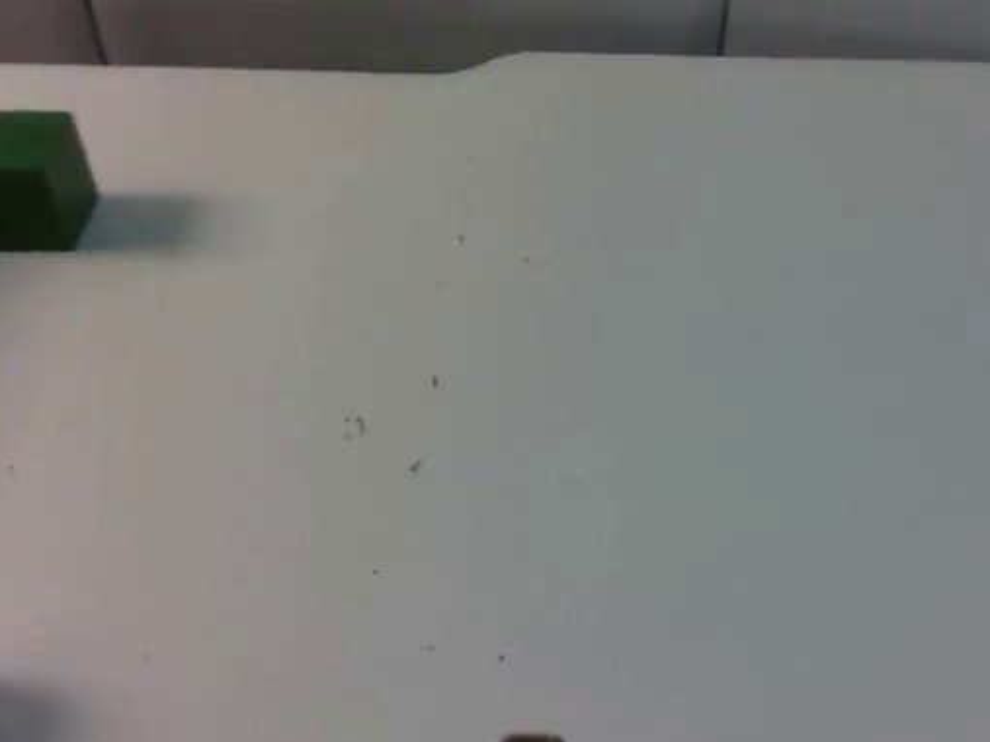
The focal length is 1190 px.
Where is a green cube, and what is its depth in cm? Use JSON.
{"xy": [26, 180], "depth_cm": 57.9}
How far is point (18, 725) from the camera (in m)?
0.43
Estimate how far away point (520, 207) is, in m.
0.64
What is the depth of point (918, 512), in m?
0.51
